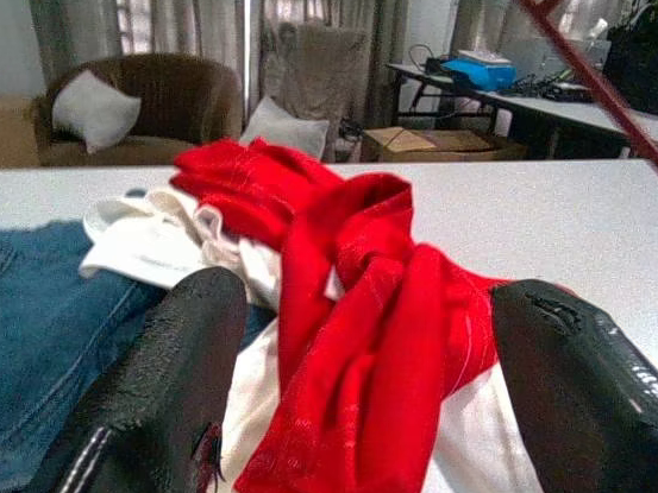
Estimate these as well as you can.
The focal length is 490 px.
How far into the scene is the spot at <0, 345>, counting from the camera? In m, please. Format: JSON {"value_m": 0.250}
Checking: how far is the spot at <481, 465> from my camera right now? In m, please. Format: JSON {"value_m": 0.215}
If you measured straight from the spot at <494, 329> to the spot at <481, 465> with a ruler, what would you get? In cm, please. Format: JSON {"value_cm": 14.1}
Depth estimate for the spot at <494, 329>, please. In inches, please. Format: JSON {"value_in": 4.1}
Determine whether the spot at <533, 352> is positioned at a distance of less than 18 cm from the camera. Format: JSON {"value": true}
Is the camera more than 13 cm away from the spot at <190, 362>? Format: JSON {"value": false}
